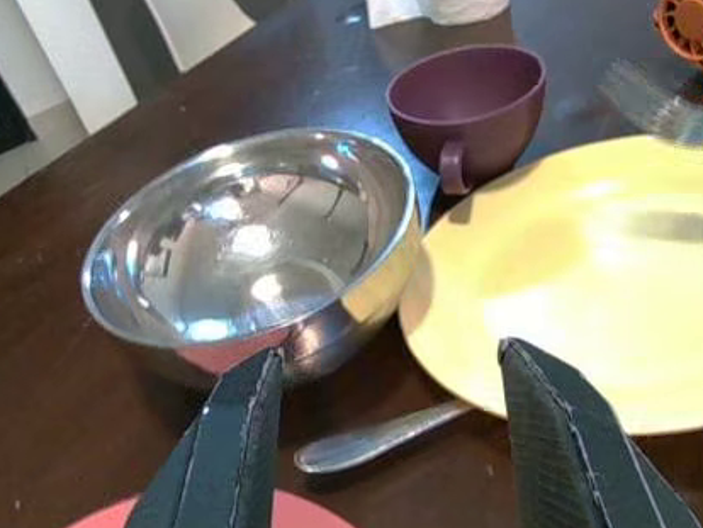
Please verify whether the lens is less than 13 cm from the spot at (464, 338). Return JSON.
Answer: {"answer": false}
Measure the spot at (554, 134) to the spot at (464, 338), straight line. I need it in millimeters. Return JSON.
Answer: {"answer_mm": 198}
